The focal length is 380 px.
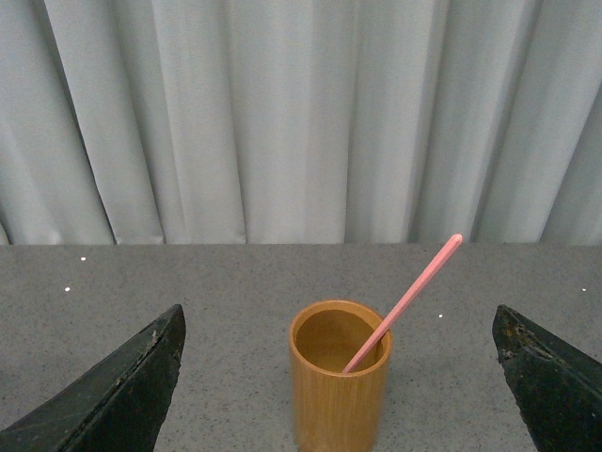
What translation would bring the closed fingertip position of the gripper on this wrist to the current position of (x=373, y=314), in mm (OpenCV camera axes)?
(54, 48, 218)

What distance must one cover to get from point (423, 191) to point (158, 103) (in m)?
0.456

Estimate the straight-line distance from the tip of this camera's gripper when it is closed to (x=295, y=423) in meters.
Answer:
0.281

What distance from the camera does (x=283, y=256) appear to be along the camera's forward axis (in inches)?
24.07

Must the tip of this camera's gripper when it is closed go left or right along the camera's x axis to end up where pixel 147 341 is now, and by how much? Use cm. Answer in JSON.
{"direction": "left", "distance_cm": 4.2}

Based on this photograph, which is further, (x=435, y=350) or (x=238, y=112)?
(x=238, y=112)

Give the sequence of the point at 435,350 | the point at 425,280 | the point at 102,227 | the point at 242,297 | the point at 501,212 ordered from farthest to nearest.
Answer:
the point at 501,212
the point at 102,227
the point at 242,297
the point at 435,350
the point at 425,280

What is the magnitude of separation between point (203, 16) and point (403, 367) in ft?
1.608

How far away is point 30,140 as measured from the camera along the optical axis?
0.547 metres

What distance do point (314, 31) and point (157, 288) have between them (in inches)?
16.27

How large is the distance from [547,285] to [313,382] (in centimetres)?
44.7

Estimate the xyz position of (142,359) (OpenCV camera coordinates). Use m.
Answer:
(-0.033, 0.027, 0.077)

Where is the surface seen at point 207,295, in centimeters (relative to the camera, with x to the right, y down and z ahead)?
(-13.3, 9.1, 53.1)

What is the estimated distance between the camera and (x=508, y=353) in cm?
9.3

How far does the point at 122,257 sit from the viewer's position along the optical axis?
0.609 m

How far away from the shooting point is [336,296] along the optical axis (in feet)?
1.737

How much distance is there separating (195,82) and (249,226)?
0.837ft

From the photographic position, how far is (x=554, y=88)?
1.777 ft

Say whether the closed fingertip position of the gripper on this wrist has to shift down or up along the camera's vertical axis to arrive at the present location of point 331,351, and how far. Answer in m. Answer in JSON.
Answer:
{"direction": "down", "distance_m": 0.093}

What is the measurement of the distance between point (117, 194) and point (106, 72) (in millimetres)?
180

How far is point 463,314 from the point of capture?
0.499 m

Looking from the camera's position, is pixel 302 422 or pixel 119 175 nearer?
pixel 302 422

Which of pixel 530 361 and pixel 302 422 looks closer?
pixel 530 361

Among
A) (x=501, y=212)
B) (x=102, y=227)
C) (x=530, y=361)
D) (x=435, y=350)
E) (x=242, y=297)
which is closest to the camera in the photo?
(x=530, y=361)

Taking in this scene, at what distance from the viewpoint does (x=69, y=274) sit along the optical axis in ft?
1.876

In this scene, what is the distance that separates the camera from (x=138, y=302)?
20.43 inches

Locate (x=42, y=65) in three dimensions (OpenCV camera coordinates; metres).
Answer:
(-0.350, -0.224, 0.503)
